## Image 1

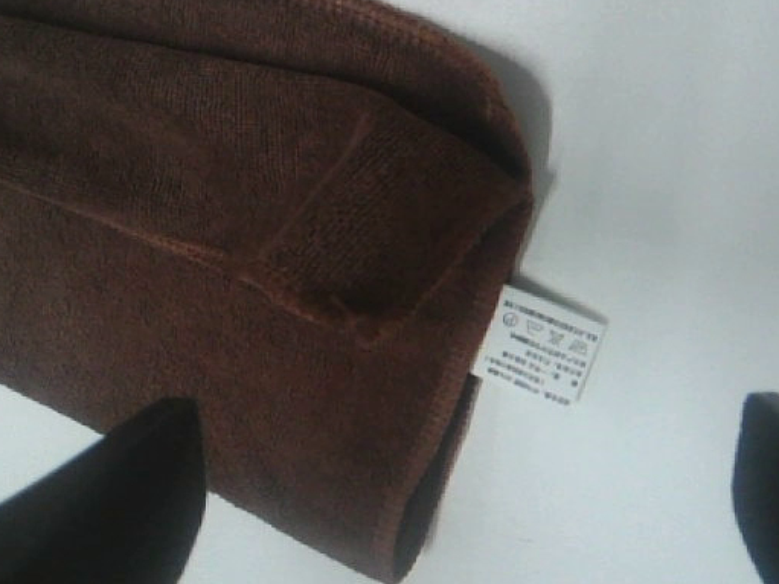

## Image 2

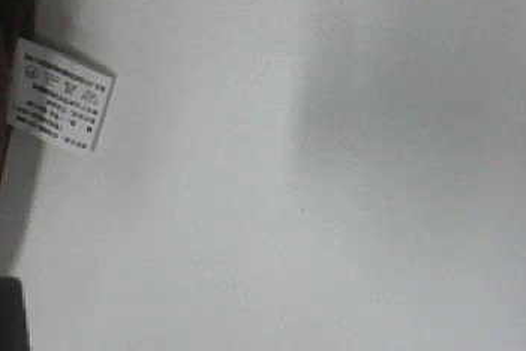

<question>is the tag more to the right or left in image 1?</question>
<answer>right</answer>
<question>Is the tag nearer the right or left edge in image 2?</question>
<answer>left</answer>
